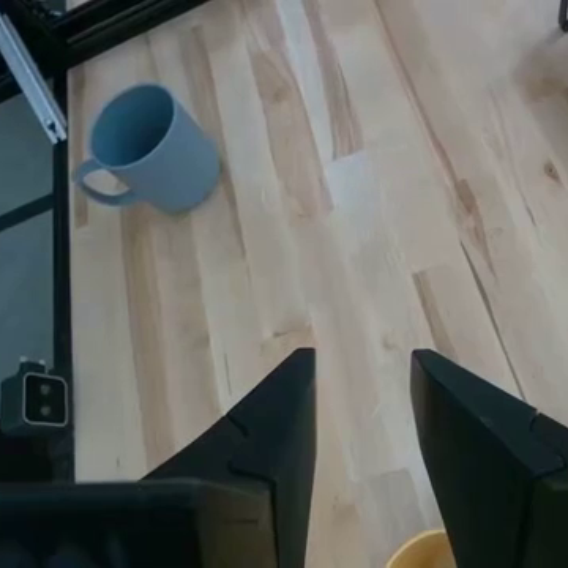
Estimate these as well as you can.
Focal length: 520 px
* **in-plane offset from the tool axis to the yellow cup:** Right by 47 millimeters; down by 182 millimeters
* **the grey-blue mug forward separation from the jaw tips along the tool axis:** 349 millimeters
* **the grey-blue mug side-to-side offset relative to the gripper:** Left by 154 millimeters
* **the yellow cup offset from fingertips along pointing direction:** 120 millimeters
